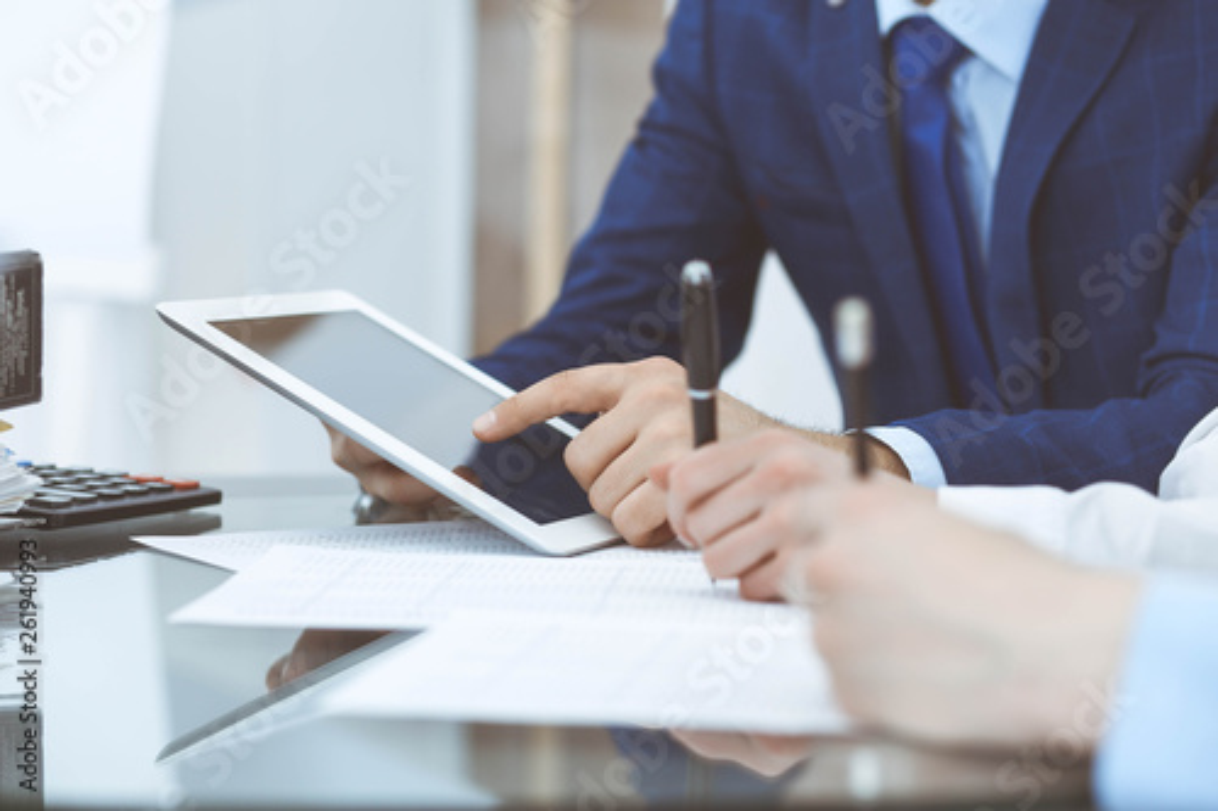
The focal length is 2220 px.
### How far into the scene is the calculator located at 105,495, counting from the camera?
109.5 cm

### How far into the scene is the black pen located at 700,347, counting from the camera?
86.6 cm

### How far into the scene is the white tablet located at 400,405, counting from the camera?
102.6 cm

### How far into the scene is the point at 1155,191, counting from the camera?
130.8 cm

